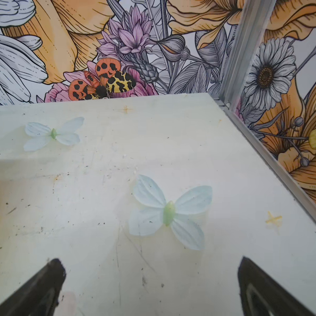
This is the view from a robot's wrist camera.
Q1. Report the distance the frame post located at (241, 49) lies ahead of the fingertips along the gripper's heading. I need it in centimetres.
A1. 38.0cm

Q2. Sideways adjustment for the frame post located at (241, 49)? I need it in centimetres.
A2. Right by 20.1cm

